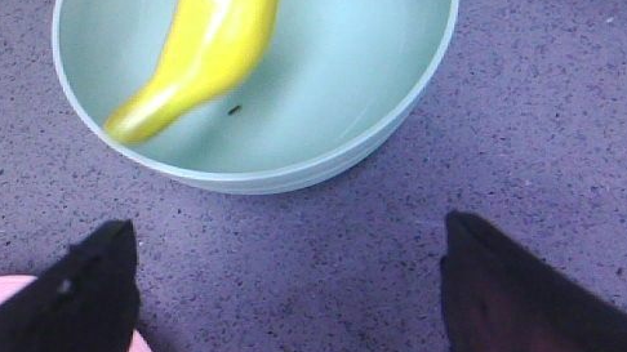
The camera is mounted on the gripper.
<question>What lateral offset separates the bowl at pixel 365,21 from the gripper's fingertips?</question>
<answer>Just about 5.1 cm right.</answer>
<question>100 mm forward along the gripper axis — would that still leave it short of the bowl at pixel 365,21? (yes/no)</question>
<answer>Yes.</answer>
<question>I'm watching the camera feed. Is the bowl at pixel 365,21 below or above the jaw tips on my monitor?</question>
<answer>In the picture, the bowl at pixel 365,21 is above the jaw tips.</answer>
